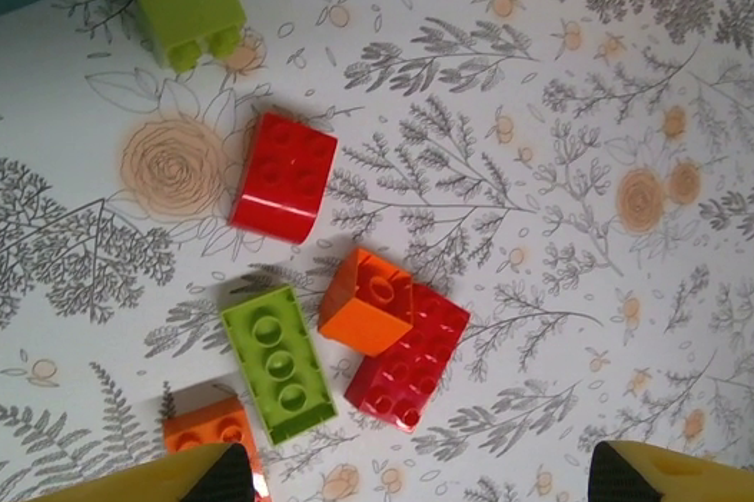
To set a cup at the far left of the pair in the image, next to which object should it go, the lone green brick @ x=193, y=17 or the orange brick @ x=365, y=301?
The lone green brick.
If the red brick @ x=408, y=356 drifted to the right in the image, would it gain clearance from the lone green brick @ x=193, y=17?
Yes.
